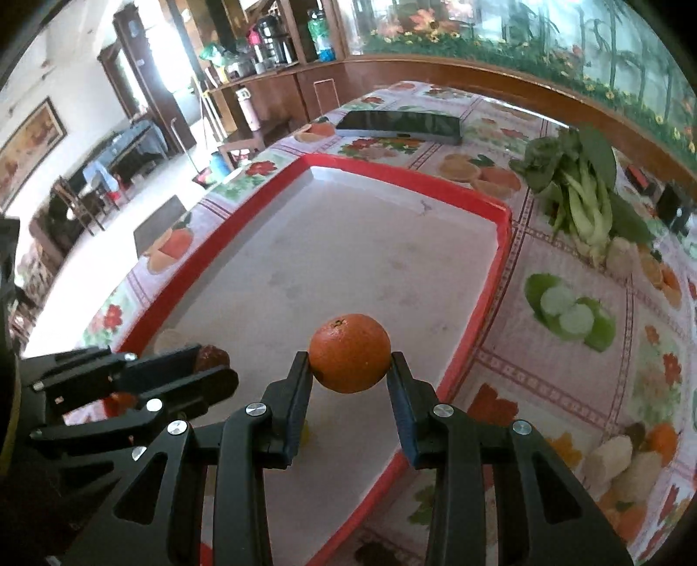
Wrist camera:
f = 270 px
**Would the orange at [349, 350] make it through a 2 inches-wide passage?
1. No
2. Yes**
2.

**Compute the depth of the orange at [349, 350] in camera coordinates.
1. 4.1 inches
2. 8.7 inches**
1.

